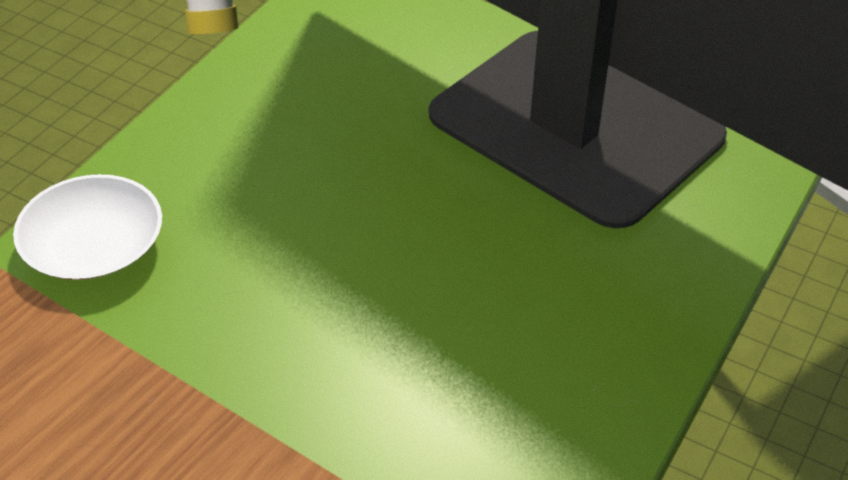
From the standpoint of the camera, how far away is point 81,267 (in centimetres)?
99.5

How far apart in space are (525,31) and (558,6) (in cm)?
20.5

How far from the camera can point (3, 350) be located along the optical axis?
3.084ft

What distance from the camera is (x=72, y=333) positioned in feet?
3.122

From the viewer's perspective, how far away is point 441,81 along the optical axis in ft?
3.814

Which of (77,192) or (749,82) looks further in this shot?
(77,192)

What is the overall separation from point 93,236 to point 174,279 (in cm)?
8.1

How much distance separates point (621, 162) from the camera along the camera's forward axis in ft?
3.526

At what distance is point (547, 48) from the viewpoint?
1046mm

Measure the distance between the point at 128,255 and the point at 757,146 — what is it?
1.751 feet

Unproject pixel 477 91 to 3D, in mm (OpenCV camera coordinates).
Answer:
(47, -131, 1137)

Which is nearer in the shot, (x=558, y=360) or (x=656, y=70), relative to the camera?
(x=558, y=360)

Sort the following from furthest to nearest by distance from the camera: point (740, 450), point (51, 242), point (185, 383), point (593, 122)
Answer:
point (740, 450)
point (593, 122)
point (51, 242)
point (185, 383)

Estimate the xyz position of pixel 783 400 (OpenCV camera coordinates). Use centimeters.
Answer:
(52.0, 23.2, 186.4)

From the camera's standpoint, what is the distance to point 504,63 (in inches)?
45.88

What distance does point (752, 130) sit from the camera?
3.209 feet

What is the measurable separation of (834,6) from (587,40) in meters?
0.205
